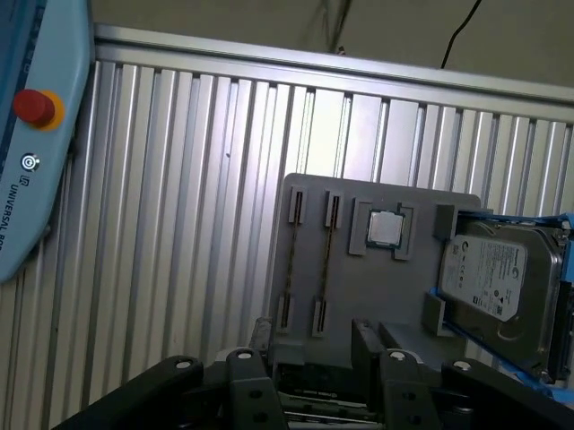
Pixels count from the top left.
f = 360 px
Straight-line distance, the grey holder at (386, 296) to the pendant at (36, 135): 37.2 cm.
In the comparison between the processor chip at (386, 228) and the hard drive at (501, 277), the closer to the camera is the hard drive.
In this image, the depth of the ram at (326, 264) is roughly 36.3 cm.
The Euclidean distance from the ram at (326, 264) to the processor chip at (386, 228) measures 7.0 cm.
